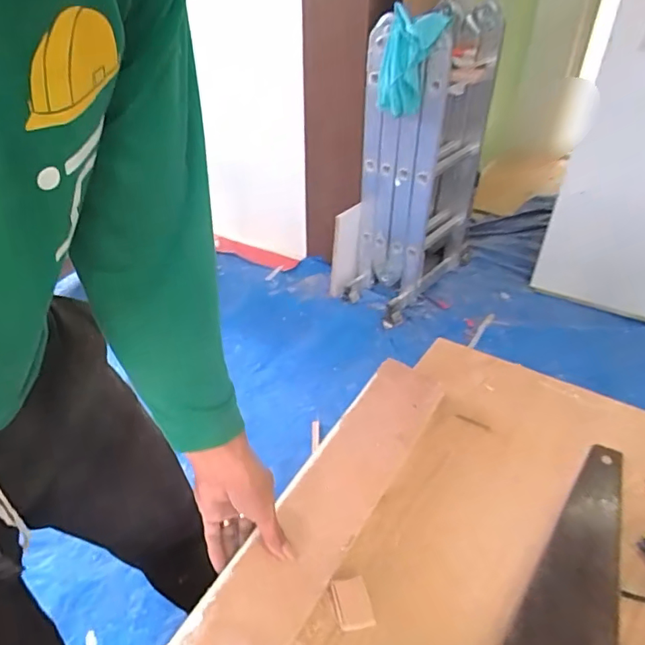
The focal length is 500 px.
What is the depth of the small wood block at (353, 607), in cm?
53.9
